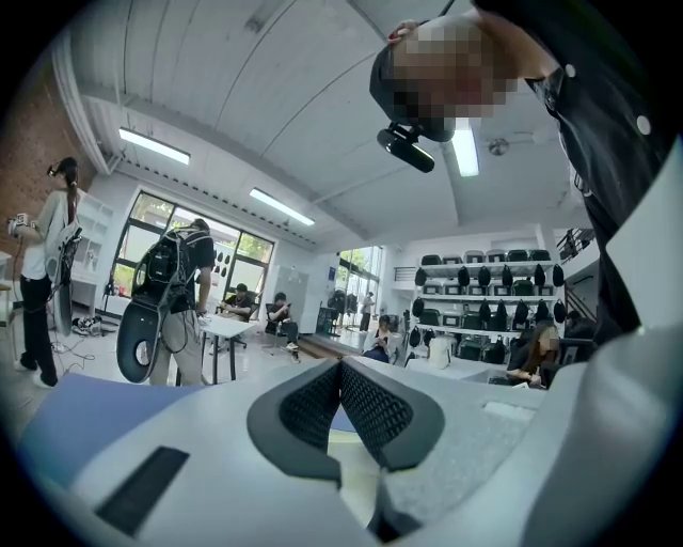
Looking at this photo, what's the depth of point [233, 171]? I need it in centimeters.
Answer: 215.6 centimeters
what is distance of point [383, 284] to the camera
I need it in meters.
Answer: 6.383 meters
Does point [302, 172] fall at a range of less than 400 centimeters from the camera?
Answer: yep
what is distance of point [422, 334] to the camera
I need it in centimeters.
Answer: 215.6 centimeters
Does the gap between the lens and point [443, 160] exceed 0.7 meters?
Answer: yep
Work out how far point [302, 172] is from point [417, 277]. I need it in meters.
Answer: 2.349 meters
